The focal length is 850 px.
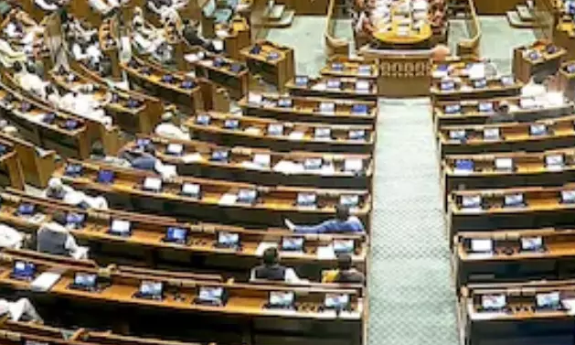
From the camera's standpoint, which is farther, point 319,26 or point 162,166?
point 319,26

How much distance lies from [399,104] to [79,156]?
17.3 feet

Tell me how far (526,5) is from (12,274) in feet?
50.8

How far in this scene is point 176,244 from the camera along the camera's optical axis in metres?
9.38

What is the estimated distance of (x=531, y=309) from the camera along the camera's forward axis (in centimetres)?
772

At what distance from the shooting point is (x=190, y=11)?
1922cm

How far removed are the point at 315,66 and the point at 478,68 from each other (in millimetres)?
4256

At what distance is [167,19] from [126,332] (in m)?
11.2

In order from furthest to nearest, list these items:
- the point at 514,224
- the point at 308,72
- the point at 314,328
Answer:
1. the point at 308,72
2. the point at 514,224
3. the point at 314,328

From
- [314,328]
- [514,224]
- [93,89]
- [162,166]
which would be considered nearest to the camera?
[314,328]

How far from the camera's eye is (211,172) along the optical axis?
453 inches

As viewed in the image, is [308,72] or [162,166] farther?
[308,72]

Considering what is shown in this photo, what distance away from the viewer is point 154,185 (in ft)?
35.3

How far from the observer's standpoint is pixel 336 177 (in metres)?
10.8

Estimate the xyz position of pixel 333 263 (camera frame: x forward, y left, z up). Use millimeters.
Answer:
(8754, -474, -934)

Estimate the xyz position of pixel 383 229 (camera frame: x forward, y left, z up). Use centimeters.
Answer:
(1049, -119, -70)

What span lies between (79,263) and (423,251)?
382 cm

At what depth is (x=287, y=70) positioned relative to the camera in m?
16.0

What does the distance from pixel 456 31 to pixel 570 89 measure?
5465 millimetres

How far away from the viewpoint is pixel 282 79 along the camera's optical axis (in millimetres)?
15897

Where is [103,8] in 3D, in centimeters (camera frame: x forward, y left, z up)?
(1908, 380, 340)

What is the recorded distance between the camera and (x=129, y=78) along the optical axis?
51.9ft

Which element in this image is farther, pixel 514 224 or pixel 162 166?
pixel 162 166
